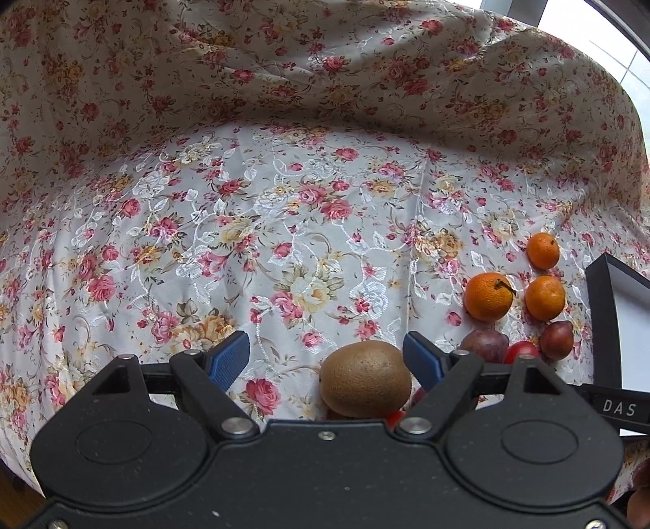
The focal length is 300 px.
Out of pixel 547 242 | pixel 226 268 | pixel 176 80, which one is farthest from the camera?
pixel 176 80

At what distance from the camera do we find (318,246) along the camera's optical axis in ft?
0.844

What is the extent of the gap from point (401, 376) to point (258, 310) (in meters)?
0.109

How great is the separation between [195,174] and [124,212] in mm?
86

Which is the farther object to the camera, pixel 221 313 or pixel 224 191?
pixel 224 191

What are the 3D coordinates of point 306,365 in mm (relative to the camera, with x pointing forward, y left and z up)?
(204, 15, -70)

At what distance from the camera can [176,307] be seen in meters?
0.214

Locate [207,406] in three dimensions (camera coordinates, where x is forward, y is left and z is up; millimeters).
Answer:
(66, 30, -35)

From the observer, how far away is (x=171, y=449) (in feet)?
0.157

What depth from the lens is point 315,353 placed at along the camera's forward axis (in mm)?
209

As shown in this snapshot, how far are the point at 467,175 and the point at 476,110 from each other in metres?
0.094

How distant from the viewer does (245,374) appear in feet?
0.611

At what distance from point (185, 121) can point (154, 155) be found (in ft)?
0.225

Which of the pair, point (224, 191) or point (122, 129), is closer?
point (224, 191)

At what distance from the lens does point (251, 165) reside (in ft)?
0.977

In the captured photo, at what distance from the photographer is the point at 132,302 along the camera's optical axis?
209mm

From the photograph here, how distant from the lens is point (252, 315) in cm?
20.9

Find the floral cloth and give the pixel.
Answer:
(284, 227)
